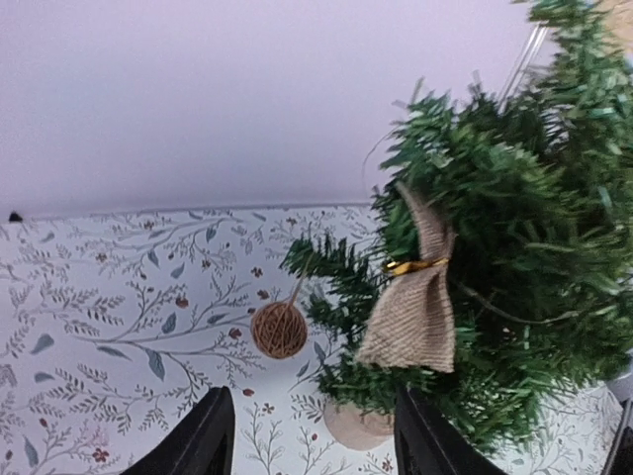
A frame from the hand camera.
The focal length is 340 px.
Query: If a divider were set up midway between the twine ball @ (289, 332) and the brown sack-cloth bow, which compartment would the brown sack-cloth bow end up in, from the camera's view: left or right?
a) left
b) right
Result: b)
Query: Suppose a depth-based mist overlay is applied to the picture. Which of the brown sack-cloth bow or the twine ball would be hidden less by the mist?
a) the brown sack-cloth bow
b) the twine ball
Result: a)
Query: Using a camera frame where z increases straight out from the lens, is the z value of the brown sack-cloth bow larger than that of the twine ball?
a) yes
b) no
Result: b)
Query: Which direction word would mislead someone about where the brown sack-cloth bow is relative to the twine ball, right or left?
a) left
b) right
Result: a)
